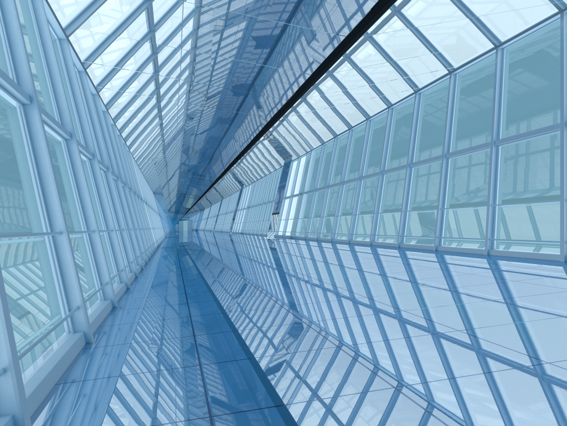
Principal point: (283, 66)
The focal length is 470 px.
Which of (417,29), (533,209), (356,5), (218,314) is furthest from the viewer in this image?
(533,209)

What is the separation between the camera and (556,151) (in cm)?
4422

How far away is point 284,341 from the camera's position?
3.74m

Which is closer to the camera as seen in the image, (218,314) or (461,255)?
(218,314)

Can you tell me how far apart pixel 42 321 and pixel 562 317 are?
721 inches

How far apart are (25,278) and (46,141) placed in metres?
16.5

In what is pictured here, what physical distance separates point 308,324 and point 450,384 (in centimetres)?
192

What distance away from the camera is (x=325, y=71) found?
9.03 meters

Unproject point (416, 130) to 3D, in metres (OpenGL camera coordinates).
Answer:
(4.06, -1.93, -14.29)

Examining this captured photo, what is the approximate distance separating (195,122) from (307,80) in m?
5.79

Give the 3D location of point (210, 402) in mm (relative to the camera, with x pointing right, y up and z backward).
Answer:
(-397, -1829, -2558)

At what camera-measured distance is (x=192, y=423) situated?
2.30 meters

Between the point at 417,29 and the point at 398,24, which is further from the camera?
the point at 417,29

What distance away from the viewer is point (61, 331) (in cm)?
1601

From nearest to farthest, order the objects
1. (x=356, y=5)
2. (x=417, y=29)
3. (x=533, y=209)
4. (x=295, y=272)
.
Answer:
(x=356, y=5)
(x=417, y=29)
(x=295, y=272)
(x=533, y=209)

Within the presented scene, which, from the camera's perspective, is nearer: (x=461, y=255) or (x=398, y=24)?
(x=398, y=24)

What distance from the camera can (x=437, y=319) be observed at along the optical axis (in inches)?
163

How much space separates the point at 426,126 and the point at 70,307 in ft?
127

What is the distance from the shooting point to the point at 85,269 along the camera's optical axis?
13.2 m

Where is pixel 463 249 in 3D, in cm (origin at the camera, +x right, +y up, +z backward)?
(393, -398, -1024)

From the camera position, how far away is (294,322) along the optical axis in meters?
4.40

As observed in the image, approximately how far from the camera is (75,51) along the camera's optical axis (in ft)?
31.5

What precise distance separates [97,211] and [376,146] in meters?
27.3
